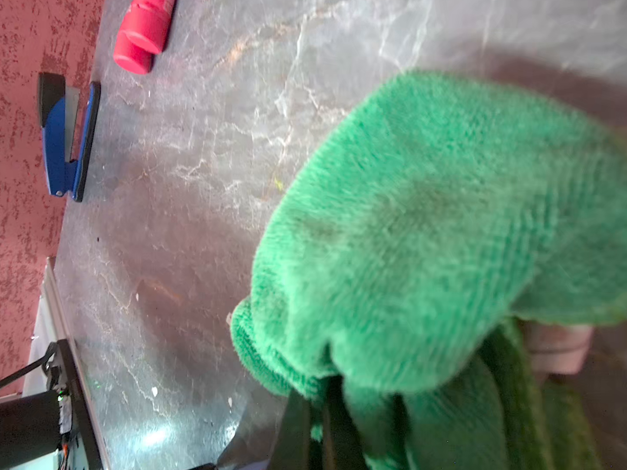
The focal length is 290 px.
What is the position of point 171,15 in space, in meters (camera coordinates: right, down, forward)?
(-0.129, -0.188, 0.265)

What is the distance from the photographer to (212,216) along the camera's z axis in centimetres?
19.9

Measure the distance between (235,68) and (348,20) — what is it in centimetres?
8.9

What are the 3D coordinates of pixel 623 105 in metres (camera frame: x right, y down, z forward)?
(0.082, -0.032, 0.075)

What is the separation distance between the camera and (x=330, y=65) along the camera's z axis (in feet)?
0.46

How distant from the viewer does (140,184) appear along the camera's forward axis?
0.29 m

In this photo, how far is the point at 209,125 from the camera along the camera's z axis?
21.0 centimetres

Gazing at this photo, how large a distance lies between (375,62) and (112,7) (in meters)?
0.46

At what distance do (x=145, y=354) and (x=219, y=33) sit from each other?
9.69 inches

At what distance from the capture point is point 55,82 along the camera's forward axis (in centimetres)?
37.0

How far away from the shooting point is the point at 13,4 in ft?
1.35

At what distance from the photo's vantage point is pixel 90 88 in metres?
0.40

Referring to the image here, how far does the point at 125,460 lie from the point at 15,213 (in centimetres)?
46.4

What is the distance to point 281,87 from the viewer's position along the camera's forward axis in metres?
0.16

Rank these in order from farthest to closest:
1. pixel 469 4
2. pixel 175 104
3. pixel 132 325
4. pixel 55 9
pixel 55 9 > pixel 132 325 > pixel 175 104 > pixel 469 4

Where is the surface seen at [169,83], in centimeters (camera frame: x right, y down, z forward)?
(-12.8, -12.6, 25.8)

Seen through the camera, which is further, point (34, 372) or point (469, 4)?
point (34, 372)

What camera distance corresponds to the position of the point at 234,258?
0.594 feet

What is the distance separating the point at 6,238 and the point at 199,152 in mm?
527

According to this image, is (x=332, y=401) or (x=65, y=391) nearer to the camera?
(x=332, y=401)

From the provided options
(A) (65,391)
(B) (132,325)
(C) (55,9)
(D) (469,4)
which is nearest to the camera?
(D) (469,4)

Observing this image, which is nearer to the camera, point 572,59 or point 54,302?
point 572,59
